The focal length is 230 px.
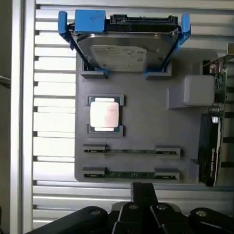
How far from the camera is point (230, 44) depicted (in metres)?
0.231

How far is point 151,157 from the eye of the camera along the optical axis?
35.3 cm

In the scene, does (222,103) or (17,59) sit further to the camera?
(17,59)

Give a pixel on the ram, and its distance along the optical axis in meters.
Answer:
(130, 175), 0.356 meters

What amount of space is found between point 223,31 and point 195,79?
195 millimetres

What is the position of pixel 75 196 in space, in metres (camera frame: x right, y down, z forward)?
(-0.067, 0.129, 0.370)

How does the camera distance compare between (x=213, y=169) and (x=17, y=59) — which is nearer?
(x=213, y=169)

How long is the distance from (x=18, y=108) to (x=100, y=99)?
0.446 ft

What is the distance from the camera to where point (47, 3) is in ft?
1.220

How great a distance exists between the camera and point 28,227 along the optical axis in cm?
37.3

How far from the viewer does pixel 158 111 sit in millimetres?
351

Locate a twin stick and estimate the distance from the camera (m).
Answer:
[131,151], 0.353 m

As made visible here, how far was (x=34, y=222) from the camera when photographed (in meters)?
0.373

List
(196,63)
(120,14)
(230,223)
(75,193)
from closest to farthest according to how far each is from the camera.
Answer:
(230,223) → (120,14) → (196,63) → (75,193)

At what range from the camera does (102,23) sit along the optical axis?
0.664 feet

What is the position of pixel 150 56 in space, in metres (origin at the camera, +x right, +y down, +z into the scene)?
(0.039, -0.069, 0.267)

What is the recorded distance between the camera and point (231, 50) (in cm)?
23.2

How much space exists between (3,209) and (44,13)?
47.15 inches

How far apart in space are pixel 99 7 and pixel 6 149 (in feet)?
3.545
